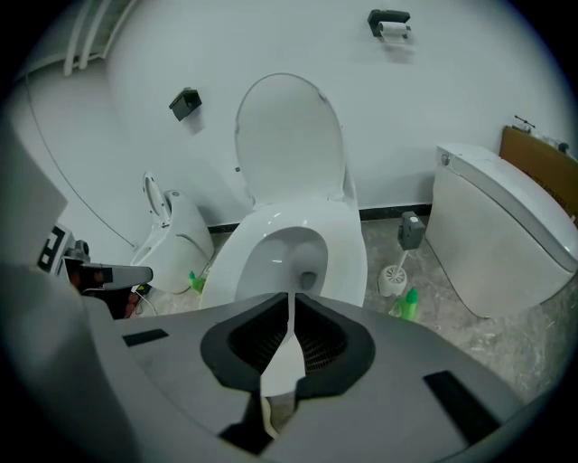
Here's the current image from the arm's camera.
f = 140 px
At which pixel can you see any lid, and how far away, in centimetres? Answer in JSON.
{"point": [290, 136], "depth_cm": 36.7}
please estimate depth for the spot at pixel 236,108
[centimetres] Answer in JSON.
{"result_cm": 57.0}
